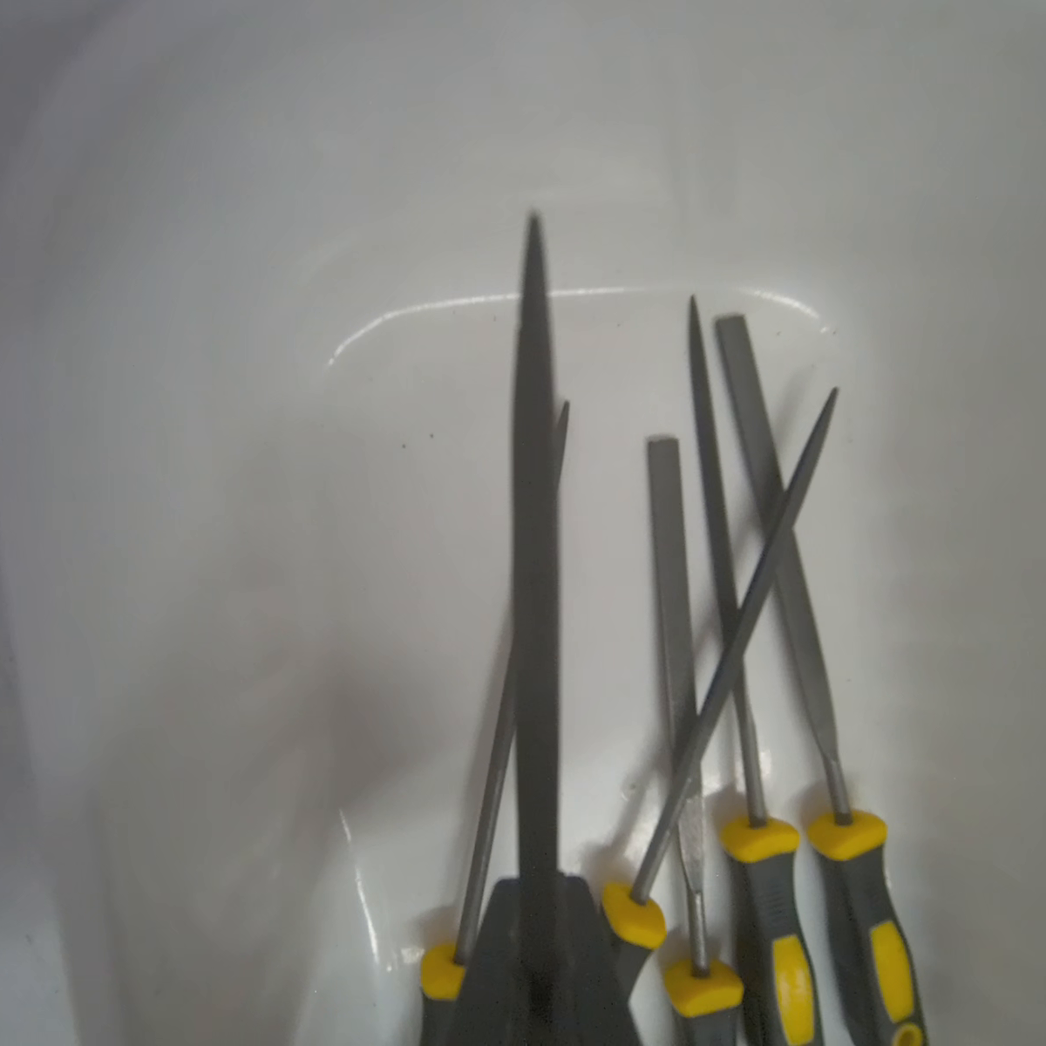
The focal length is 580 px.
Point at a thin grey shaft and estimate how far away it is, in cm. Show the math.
Position in the image: (779, 528)
Endpoints: (635, 901), (837, 389)
Span in pixels = √((837 − 635)² + (901 − 389)²) = 550 px
Physical span ≈ 13.0 cm
Depth = focal length × physical span ÷ span in pixels = 580 × 13.0 ÷ 550 = 13.7 cm
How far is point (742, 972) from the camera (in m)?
0.152
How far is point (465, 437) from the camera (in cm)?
13.7
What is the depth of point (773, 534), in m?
0.146
